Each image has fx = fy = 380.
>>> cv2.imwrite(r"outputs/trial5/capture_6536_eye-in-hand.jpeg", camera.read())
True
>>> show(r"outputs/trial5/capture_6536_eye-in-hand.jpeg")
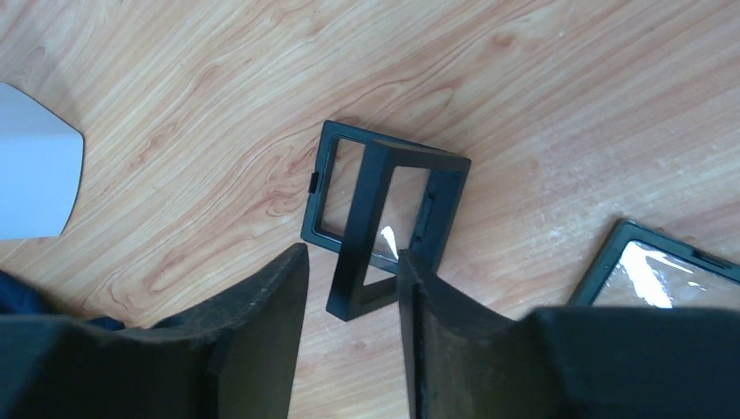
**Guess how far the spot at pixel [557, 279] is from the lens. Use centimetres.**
18.2

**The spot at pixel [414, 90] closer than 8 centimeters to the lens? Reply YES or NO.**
NO.

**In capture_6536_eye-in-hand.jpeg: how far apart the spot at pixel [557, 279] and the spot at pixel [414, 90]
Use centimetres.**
11.8

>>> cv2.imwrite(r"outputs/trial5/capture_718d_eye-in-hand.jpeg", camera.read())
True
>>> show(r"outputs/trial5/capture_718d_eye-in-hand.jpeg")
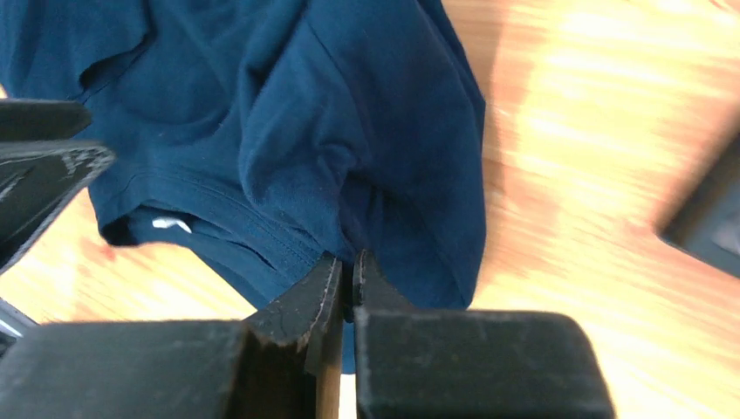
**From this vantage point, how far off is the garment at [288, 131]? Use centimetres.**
16.6

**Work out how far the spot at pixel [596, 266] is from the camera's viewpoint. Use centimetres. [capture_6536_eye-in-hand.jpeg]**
16.9

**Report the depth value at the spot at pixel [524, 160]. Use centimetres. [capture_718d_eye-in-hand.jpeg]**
18.1

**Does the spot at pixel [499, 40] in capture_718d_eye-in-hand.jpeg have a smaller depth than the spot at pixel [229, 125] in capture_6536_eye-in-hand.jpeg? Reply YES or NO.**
YES.

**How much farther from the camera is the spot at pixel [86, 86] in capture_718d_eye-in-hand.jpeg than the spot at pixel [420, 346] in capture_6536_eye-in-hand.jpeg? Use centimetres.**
20.1

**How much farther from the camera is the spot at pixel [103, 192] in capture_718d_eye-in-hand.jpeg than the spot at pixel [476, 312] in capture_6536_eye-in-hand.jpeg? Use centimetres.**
18.9

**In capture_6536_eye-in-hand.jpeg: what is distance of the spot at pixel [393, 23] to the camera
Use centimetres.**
19.0

